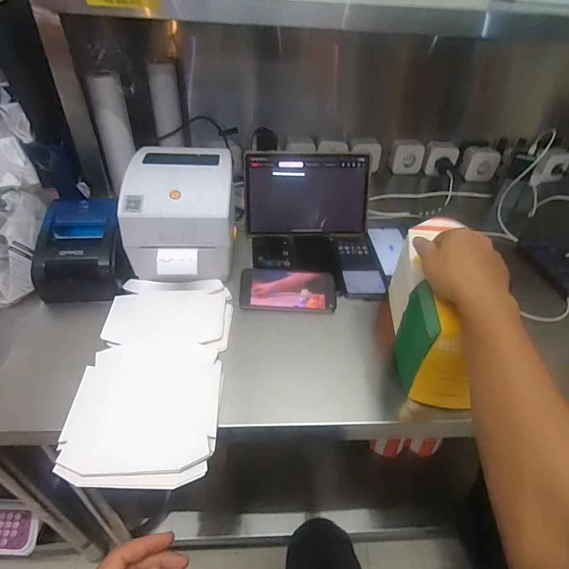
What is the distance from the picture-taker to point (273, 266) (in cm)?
70.6

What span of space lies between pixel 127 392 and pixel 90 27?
2.094 feet

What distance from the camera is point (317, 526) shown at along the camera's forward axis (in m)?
0.661

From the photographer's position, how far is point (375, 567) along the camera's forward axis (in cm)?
103.3

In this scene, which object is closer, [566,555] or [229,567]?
[566,555]

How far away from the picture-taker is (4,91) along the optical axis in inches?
28.30

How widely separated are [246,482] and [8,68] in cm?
113.9

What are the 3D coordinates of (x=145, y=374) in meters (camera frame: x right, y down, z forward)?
(-0.203, 0.132, 0.546)

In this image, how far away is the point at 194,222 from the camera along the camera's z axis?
57.1cm

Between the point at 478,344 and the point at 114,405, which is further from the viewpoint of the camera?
the point at 114,405

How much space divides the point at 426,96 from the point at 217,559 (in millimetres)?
1628

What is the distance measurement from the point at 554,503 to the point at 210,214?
20.07 inches

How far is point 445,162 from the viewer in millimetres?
1030

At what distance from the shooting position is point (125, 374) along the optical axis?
1.742 ft

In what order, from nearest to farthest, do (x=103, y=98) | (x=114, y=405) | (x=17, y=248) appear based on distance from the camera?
(x=114, y=405) → (x=17, y=248) → (x=103, y=98)

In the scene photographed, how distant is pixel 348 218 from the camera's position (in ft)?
2.551

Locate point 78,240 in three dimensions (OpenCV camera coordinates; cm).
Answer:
(-34.7, -7.4, 63.2)

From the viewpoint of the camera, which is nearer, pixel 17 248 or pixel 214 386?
pixel 214 386

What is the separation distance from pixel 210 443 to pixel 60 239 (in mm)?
426

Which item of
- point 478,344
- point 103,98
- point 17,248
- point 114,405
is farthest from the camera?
point 103,98

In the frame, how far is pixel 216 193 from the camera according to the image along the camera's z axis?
59.4cm

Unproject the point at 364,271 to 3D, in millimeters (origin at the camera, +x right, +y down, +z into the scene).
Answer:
(150, -24, 703)

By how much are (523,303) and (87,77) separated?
906mm
